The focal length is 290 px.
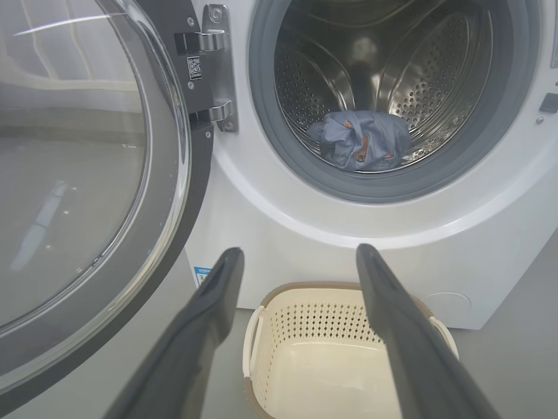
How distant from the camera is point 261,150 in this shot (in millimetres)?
382

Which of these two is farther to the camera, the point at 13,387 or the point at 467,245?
the point at 467,245

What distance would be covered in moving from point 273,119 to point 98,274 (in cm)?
24.2

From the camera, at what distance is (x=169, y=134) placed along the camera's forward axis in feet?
0.75

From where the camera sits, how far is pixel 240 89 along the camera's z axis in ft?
1.12

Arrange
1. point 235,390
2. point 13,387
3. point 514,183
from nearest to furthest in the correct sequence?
1. point 13,387
2. point 514,183
3. point 235,390

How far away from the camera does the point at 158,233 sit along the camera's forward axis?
23.0cm

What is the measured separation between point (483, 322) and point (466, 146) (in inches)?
13.95

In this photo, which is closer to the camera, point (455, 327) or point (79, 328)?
point (79, 328)

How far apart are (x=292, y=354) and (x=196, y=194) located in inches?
13.82

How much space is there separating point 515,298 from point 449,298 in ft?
0.84

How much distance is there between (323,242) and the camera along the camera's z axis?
1.430ft

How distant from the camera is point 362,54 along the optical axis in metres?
0.59

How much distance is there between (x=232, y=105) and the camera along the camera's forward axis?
34.8 centimetres

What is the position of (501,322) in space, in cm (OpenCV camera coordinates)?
(45.2, 23.1, 53.0)

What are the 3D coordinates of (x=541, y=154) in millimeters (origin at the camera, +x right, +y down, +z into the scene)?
(326, -68, 313)

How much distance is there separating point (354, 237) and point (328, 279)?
0.09 meters

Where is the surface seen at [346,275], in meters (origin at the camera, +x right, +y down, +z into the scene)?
(0.113, 0.110, 0.468)

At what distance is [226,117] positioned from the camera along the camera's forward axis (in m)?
0.36

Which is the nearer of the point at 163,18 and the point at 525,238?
the point at 163,18

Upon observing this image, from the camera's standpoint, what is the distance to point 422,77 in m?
0.58

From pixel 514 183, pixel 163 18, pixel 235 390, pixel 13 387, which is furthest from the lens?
pixel 235 390

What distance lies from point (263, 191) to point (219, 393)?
33.0cm
